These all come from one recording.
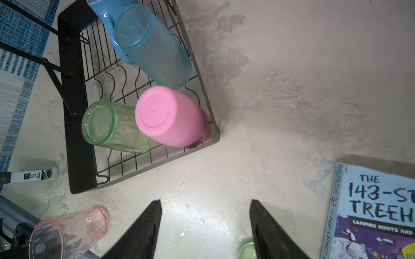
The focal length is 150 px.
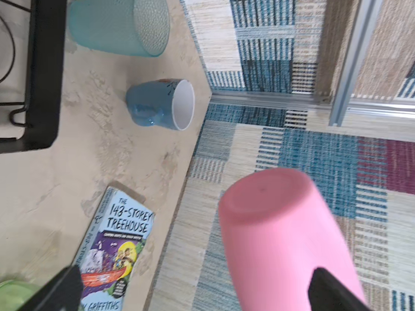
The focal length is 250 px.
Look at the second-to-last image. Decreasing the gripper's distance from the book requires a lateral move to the right.
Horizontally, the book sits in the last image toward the left.
